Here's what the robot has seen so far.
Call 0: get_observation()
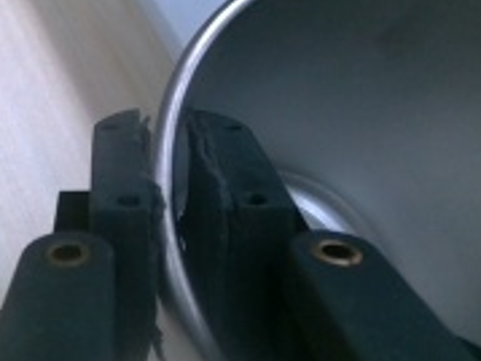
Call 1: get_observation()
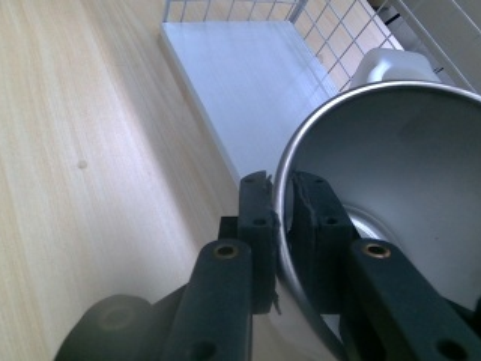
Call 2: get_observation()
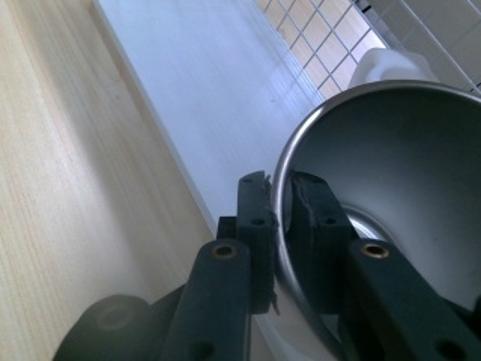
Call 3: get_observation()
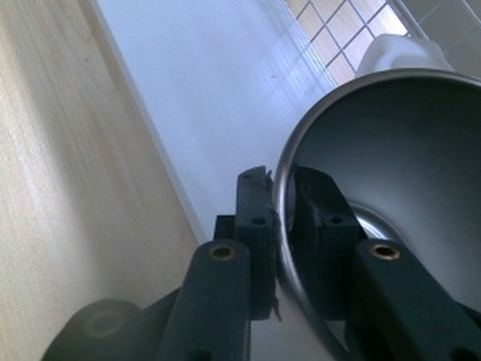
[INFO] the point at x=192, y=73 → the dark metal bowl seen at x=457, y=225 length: 16.3 centimetres
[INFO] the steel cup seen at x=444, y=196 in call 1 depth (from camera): 15.5 centimetres
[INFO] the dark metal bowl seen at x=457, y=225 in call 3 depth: 15.7 centimetres
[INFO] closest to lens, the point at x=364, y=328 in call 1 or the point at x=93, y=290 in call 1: the point at x=364, y=328 in call 1
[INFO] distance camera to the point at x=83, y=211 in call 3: 16.7 centimetres
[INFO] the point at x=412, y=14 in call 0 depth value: 14.7 centimetres
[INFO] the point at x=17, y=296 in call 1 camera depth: 17.9 centimetres
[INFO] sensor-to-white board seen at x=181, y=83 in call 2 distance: 23.6 centimetres
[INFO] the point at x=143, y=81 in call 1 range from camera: 27.5 centimetres
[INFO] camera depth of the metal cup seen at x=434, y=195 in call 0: 18.2 centimetres
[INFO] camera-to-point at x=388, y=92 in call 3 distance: 12.5 centimetres
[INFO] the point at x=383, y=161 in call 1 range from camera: 16.0 centimetres
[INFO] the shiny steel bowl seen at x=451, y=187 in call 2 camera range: 14.9 centimetres
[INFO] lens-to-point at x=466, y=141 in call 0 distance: 17.1 centimetres
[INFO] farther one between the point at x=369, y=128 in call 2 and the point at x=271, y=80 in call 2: the point at x=271, y=80 in call 2
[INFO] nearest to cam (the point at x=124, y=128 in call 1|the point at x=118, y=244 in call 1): the point at x=118, y=244 in call 1
